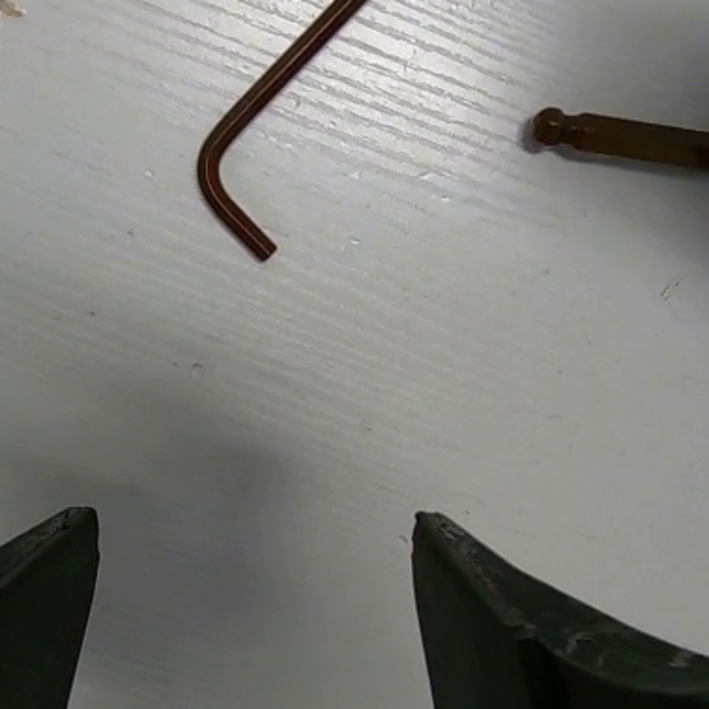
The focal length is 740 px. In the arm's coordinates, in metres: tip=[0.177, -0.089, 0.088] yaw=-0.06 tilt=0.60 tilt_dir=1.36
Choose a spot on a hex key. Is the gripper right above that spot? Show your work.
Hex key: at (294, 62)
Going straight down, the gripper lands at: (236, 424)
Gap right in the image ≈ 0.017 m
Gap up in the image ≈ 0.100 m
Image right, in the arm's axes = (cos(yaw), sin(yaw)) = (cos(-0.06), sin(-0.06)) = (0.998, -0.060)
Image up, in the arm's axes = (-sin(yaw), cos(yaw)) = (0.060, 0.998)
Move = gap right × image right + gap up × image up = 0.017 × (0.998, -0.060) + 0.100 × (0.060, 0.998) = (0.023, 0.099) m
Target = tip + move = (0.177, -0.089) + (0.023, 0.099) = (0.200, 0.010) m
Length of the move = √(0.023² + 0.099²) = 0.102 m
Lined up (within 0.02 m)? 0.102 ≥ 0.02, so no
